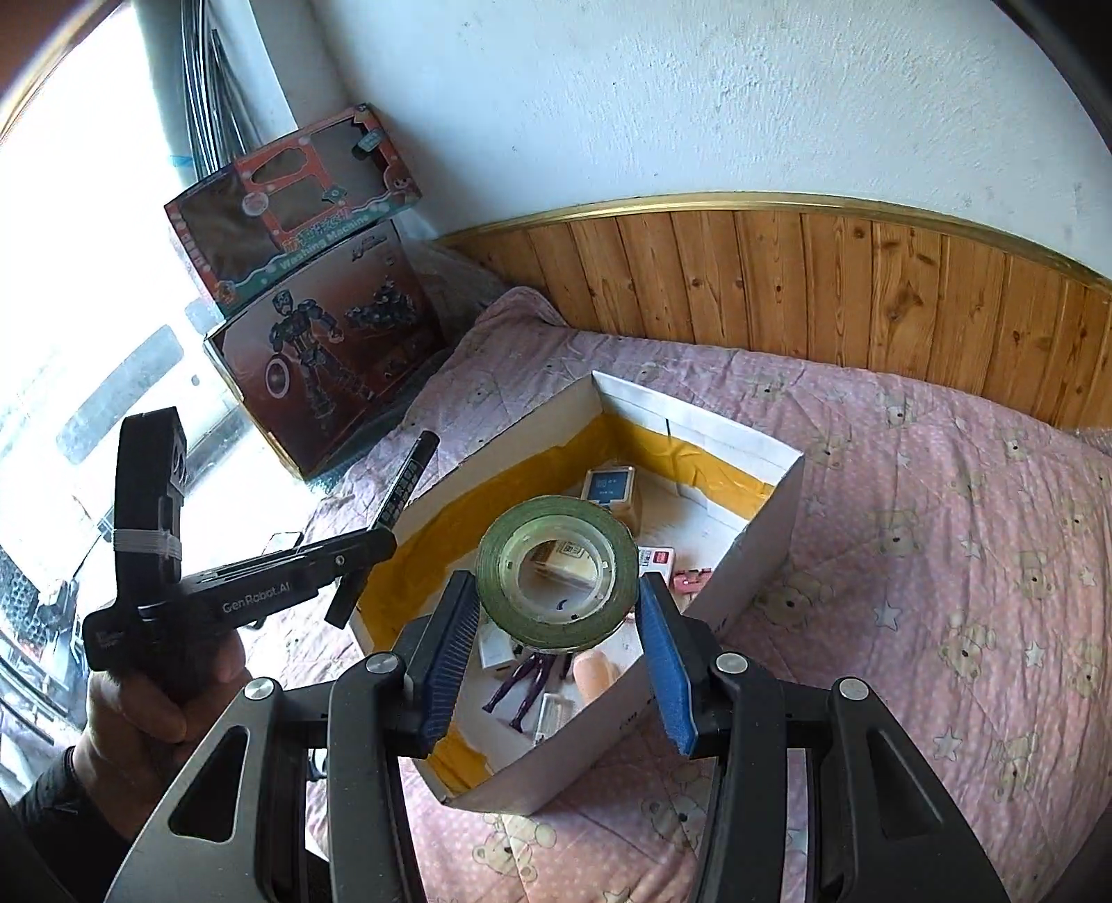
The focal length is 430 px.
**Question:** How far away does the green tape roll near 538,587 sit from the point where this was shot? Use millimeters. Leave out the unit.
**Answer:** 383

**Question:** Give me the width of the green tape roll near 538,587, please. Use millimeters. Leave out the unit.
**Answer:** 47

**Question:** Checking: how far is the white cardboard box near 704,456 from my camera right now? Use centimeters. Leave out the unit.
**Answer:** 34.2

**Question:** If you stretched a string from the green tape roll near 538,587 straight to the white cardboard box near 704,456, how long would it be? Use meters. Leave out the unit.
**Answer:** 0.188

